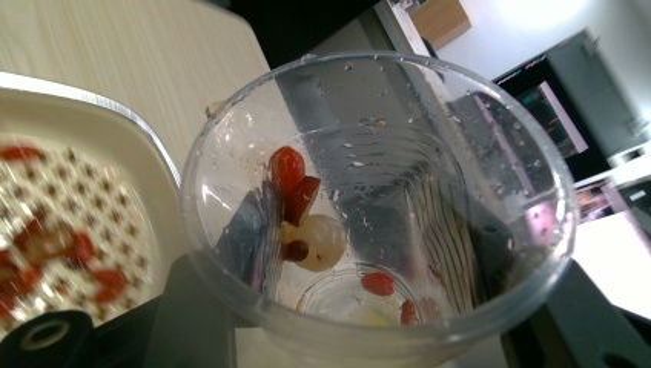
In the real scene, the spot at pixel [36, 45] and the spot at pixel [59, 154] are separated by 20.6 centimetres, point to point.
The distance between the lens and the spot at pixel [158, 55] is 41.1 centimetres.
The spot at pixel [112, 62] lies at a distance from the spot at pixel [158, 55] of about 6.6 centimetres.
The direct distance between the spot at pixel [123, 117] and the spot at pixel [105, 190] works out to 4.3 centimetres.
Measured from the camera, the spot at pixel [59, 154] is 17.7 centimetres away.
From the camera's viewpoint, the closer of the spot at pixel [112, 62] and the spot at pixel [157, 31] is the spot at pixel [112, 62].
